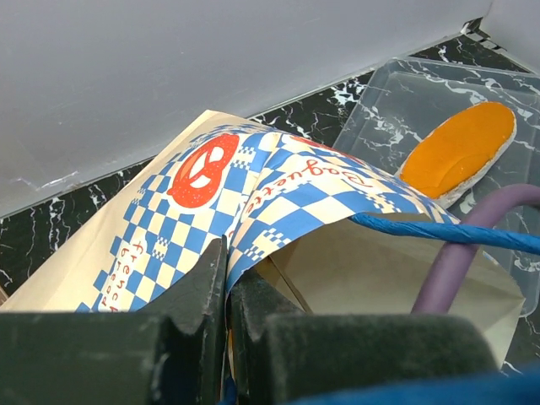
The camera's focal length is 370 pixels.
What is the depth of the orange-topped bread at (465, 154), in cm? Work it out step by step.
Actual size ≈ 7.6 cm
Opposite edges: (438, 127), (485, 174)
Size in the image = sqrt((485 - 438)^2 + (174 - 127)^2) = 66 px
Depth = focal length * actual size / size in the image = 370 * 7.6 / 66 = 42.6 cm
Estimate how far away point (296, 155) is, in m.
0.14
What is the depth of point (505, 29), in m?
0.61
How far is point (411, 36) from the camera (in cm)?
60.9
